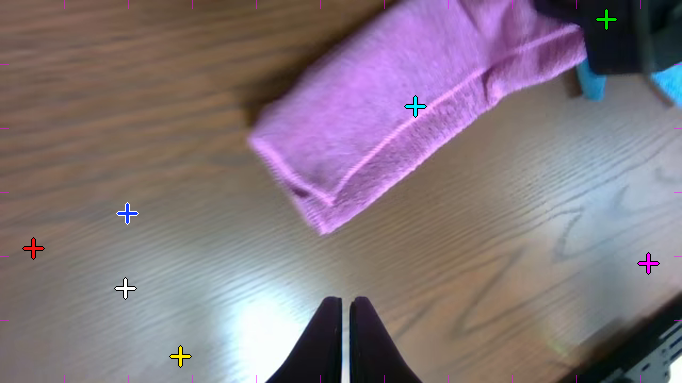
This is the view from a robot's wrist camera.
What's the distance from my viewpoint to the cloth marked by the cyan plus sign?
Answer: 25.5 centimeters
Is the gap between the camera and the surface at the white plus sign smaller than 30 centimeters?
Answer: Yes
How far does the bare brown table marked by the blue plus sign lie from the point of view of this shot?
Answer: 21.1 centimeters
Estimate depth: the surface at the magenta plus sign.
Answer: 42.0 centimeters
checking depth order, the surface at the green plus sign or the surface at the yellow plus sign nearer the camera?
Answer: The surface at the green plus sign
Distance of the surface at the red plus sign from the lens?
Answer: 19.7 centimeters
